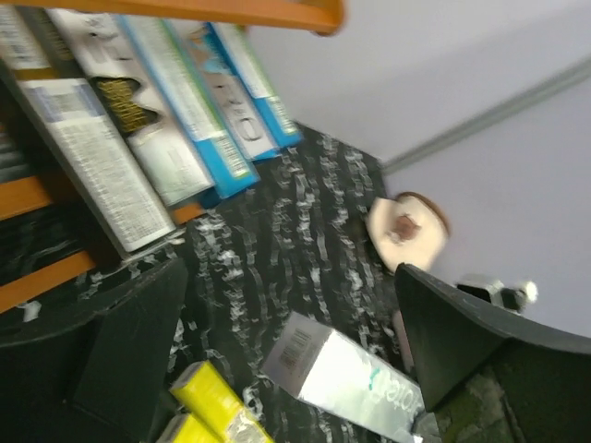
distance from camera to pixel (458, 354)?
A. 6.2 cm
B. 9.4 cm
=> B.
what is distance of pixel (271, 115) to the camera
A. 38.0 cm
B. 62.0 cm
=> A.
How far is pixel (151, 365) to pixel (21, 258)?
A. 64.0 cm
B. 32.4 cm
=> B.
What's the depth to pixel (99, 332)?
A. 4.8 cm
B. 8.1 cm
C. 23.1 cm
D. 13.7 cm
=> B.
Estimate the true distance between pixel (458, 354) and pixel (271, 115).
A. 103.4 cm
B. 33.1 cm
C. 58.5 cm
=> B.
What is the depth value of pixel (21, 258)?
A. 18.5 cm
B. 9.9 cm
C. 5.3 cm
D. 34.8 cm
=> D.
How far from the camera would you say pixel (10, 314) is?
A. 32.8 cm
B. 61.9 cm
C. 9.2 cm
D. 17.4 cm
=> A.
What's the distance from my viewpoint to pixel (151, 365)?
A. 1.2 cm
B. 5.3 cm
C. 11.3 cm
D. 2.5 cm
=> C.
